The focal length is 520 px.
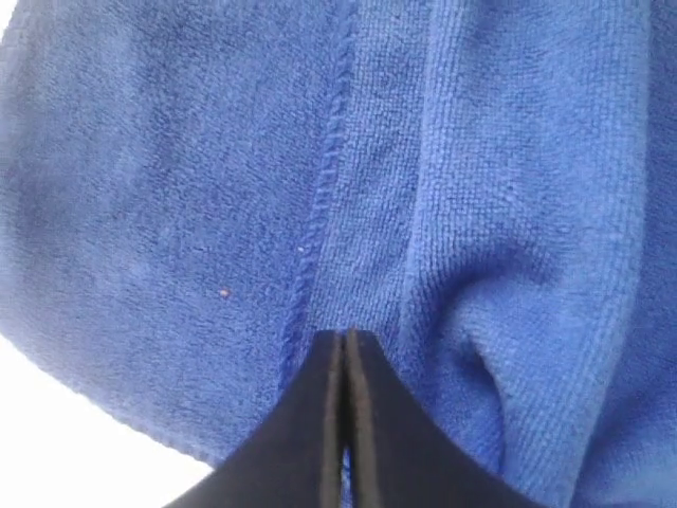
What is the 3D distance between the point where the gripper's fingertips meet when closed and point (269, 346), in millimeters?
26

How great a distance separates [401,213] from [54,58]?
9.9 centimetres

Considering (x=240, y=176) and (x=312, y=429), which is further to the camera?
(x=240, y=176)

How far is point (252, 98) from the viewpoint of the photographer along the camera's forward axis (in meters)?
0.138

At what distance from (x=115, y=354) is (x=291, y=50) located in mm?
94

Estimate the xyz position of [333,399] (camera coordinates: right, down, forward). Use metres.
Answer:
(-0.001, 0.028, 0.087)

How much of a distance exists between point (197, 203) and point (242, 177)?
1.4 centimetres

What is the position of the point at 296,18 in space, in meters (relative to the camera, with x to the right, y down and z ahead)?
(-0.010, -0.055, 0.135)

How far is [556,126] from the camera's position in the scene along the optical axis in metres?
0.122

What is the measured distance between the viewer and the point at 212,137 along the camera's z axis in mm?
139

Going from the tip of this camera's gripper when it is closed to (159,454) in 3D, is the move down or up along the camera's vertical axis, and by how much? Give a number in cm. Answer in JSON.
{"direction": "down", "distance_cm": 3.7}

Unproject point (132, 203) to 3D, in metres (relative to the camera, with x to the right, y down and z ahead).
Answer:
(-0.055, -0.007, 0.142)

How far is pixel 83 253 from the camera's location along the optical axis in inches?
5.68

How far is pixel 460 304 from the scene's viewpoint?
0.414 ft

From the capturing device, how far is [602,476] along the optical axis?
0.127 meters

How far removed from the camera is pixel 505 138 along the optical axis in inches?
4.86

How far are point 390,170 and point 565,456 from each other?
0.076 metres

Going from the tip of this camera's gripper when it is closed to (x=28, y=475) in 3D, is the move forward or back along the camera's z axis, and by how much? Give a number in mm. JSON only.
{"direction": "forward", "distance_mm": 46}

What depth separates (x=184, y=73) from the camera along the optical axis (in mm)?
137

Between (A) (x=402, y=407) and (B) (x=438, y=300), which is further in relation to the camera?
(B) (x=438, y=300)

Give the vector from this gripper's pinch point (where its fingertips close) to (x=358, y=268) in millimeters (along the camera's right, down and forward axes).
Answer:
(4, -22, 12)

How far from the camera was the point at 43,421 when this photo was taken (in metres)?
0.163

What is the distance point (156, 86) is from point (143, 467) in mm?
114

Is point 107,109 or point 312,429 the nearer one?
point 312,429
